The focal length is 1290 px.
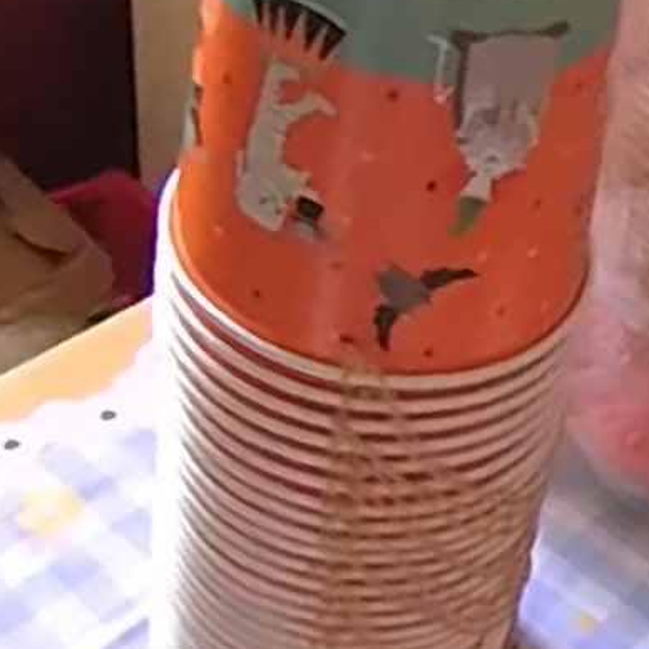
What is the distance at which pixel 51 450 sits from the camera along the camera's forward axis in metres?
0.746

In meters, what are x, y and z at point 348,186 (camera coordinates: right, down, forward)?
(0.007, -0.042, 0.395)

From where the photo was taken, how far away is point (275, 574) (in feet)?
1.653

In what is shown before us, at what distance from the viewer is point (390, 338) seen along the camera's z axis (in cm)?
41.8

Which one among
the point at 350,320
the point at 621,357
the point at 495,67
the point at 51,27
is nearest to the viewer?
the point at 495,67

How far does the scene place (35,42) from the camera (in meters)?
1.273

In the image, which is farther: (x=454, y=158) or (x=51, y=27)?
(x=51, y=27)

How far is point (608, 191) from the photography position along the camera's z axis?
0.622m

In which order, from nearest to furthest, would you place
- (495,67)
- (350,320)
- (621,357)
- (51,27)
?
(495,67), (350,320), (621,357), (51,27)

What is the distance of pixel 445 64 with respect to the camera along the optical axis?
1.197 ft

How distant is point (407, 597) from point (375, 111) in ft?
0.688

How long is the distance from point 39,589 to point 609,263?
329mm

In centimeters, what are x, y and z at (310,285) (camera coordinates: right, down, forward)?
(-0.5, -1.3, 41.5)

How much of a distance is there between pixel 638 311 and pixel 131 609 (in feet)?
0.951

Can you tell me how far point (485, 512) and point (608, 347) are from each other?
191mm

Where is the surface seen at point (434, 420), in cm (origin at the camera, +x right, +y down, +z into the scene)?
(3.8, 3.3, 44.4)

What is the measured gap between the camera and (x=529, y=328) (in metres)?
0.438

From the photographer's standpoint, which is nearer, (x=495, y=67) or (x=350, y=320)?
(x=495, y=67)

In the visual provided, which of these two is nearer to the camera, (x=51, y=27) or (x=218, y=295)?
(x=218, y=295)

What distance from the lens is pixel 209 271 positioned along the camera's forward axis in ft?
1.426

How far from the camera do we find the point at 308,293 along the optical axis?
41.7cm

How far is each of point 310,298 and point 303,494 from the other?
89mm

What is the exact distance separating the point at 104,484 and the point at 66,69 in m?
0.707
